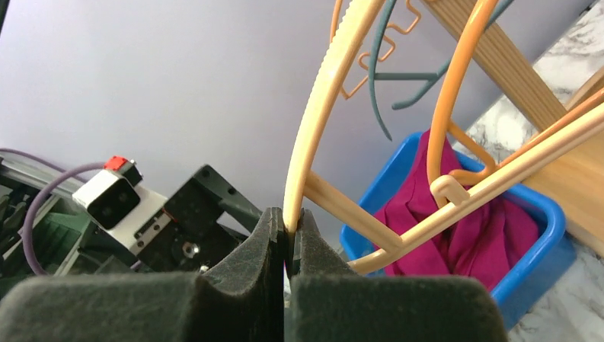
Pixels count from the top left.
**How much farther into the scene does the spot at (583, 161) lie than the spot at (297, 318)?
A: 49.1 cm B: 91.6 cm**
A

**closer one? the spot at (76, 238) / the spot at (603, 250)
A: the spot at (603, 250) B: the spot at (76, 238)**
A

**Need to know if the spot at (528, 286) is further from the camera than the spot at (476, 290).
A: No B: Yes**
B

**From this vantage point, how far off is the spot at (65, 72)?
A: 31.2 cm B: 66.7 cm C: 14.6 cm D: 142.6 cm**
B

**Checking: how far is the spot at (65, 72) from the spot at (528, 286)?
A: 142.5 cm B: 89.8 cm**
B

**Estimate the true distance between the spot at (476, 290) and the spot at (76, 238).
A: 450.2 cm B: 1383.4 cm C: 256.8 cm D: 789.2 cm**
C

